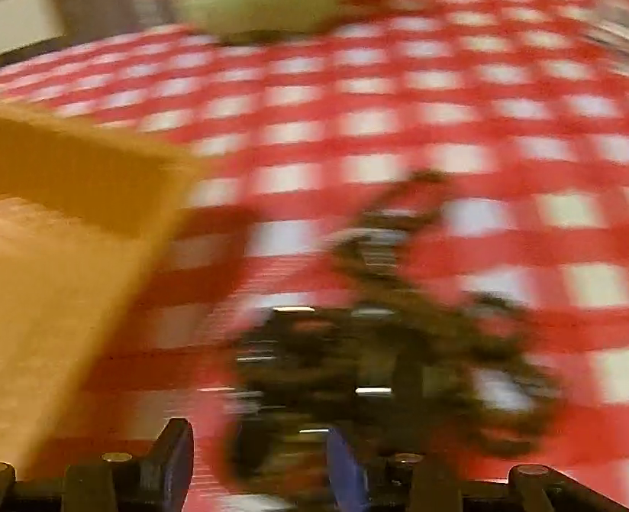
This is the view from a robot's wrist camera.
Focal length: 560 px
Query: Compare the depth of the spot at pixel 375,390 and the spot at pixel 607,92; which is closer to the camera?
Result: the spot at pixel 375,390
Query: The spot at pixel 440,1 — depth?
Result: 0.523 meters
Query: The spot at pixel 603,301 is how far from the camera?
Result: 0.245 meters
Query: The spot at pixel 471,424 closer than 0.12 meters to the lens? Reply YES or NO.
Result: NO
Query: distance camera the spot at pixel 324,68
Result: 0.457 meters
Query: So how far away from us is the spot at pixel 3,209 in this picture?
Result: 0.336 meters
